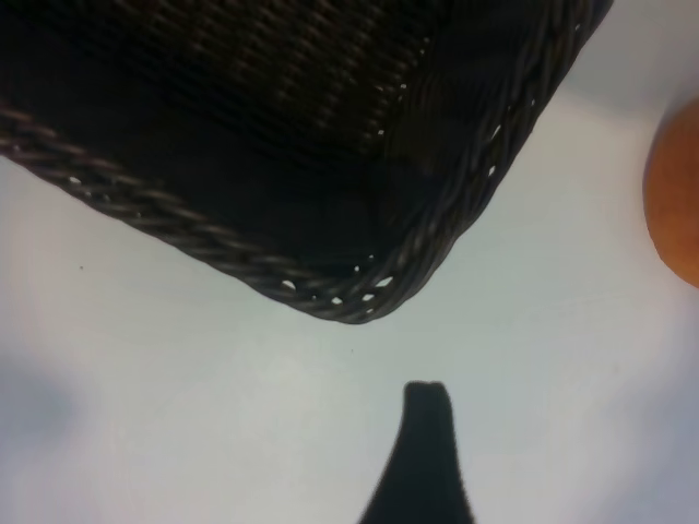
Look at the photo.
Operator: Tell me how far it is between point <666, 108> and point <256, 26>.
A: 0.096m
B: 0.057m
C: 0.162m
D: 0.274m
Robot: C
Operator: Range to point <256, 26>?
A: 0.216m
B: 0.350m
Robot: A
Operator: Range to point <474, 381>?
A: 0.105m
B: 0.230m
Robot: B
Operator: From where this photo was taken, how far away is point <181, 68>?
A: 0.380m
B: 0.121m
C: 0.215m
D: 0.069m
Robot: C
